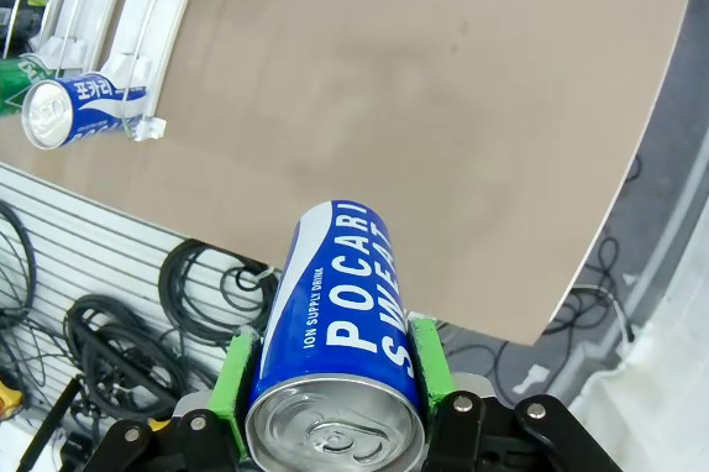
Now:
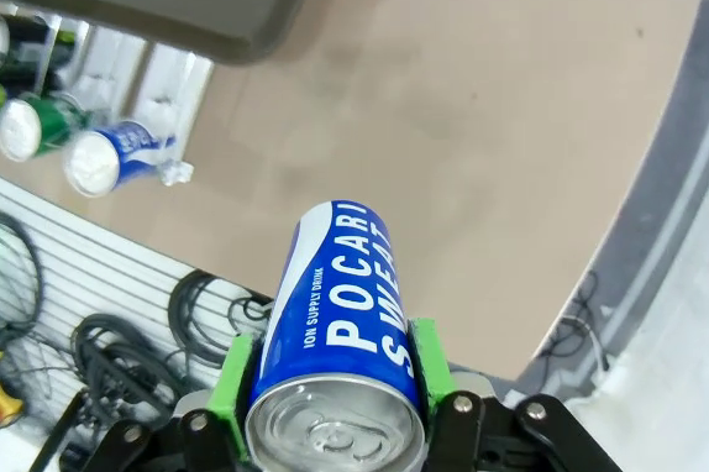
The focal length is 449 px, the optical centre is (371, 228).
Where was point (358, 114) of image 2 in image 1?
[338, 51]
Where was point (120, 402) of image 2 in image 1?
[116, 387]
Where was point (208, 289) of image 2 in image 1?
[198, 261]
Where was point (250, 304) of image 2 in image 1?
[242, 274]
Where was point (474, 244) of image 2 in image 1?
[477, 190]
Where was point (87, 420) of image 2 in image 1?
[85, 408]
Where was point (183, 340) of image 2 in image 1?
[176, 318]
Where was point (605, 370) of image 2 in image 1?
[631, 341]
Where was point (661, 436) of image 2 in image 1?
[689, 409]
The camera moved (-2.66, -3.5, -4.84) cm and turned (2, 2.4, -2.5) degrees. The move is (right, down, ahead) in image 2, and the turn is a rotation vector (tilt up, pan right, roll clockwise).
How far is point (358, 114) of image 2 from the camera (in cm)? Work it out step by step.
In image 1: (338, 51)
Lens distortion: too large to triangulate
Depth by eye ≈ 43.8 cm
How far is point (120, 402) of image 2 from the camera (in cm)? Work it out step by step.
In image 1: (116, 387)
Lens distortion: too large to triangulate
Depth by eye ≈ 66.8 cm
